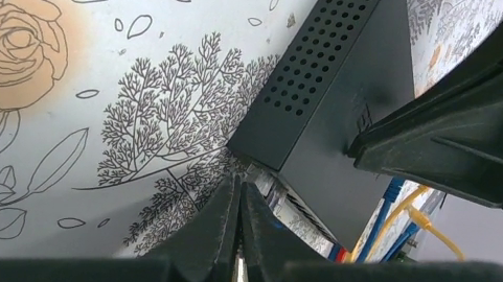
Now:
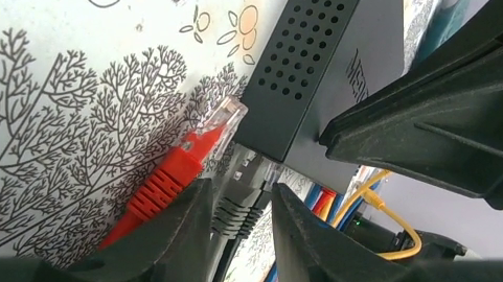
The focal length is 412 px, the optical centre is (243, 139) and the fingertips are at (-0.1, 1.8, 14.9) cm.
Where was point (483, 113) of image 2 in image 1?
[494, 129]
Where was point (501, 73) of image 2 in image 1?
out of view
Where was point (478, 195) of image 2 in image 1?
[496, 205]
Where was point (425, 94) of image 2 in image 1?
[438, 111]
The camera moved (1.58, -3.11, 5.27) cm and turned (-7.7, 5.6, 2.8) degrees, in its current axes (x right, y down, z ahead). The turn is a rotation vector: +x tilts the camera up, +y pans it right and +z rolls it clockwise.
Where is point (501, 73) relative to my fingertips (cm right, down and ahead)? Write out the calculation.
Same point in image 1: out of view, so can't triangulate
Depth by eye ≈ 14.8 cm
Right of the camera = (x − centre x) × depth / focal length = (501 − 243) × 14.8 / 412 = 9.3 cm
Down from the camera = (y − centre y) × depth / focal length = (73 − 139) × 14.8 / 412 = -2.4 cm
From the fingertips = (right, down, depth) − fingertips = (9.3, -2.4, 14.8) − (-0.1, 1.8, 14.9) = (9.4, -4.2, -0.1) cm
If I closed now, would that point be between the fingertips? no
